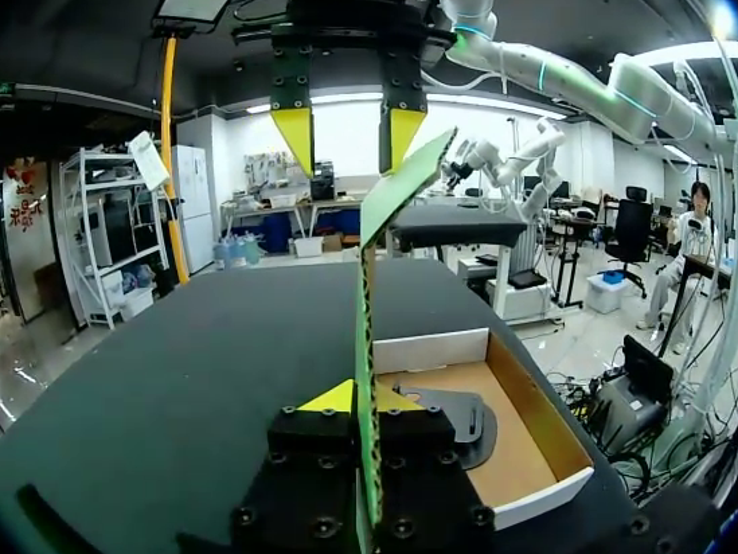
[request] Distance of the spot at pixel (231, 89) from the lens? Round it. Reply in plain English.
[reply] The depth is 12 ft.
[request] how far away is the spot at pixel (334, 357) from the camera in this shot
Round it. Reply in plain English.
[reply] It's roughly 1 ft from the lens.
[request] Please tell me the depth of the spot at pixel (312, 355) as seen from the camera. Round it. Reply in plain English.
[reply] Around 1 ft.
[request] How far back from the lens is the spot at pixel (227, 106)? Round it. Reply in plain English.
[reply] Maybe 12 ft.
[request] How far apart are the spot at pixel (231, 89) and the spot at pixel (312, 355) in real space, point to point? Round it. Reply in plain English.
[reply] I get 17 ft.
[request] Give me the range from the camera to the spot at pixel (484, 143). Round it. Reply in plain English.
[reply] About 4 ft.
